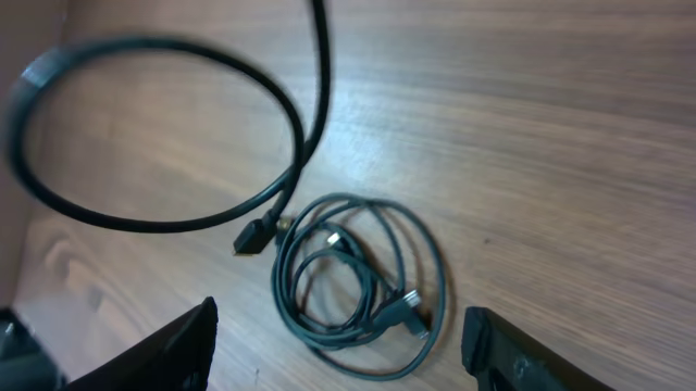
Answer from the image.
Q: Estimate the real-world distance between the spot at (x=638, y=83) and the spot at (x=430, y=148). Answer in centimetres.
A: 14.2 centimetres
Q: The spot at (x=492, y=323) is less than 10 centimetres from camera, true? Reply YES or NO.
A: YES
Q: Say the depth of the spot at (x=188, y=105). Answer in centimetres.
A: 46.7 centimetres
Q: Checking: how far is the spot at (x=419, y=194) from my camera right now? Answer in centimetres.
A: 29.8 centimetres
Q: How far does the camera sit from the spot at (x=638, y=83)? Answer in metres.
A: 0.227 metres
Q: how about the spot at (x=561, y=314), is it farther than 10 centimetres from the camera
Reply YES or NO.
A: YES
